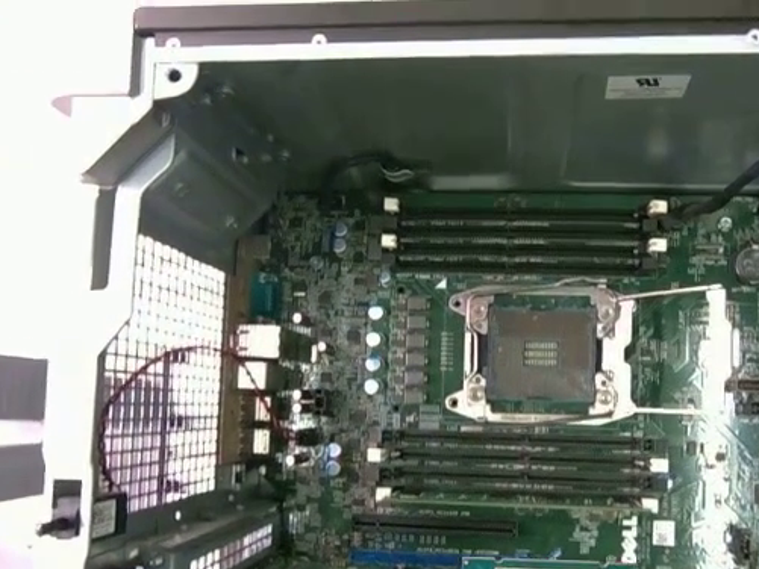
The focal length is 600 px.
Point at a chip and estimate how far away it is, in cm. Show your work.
Position in the image: (541, 351)
Endpoints: (486, 354), (595, 355)
Size in the image = sqrt((595 - 486)^2 + (355 - 354)^2) = 109 px
Actual size: about 5.9 cm
Depth = focal length * actual size / size in the image = 600 * 5.9 / 109 = 32.5 cm
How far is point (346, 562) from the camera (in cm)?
31.9
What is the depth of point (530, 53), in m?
0.187
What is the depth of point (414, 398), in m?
0.323
